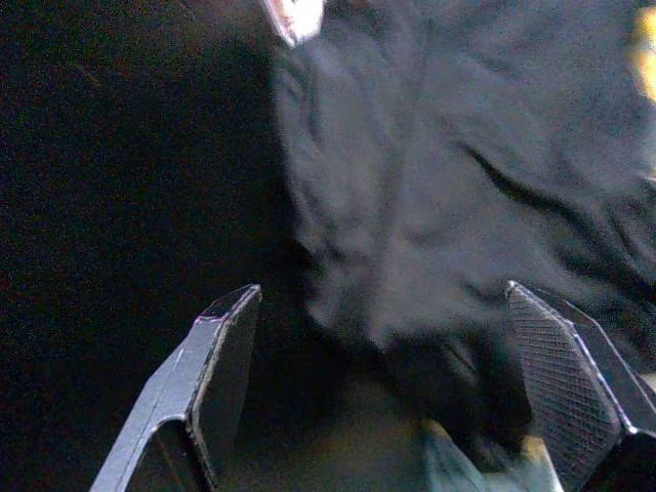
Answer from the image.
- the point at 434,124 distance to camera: 0.290 m
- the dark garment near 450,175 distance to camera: 0.277 m
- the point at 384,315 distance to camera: 0.283 m
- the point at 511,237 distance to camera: 0.255 m
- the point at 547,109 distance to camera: 0.270 m
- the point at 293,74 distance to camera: 0.338 m
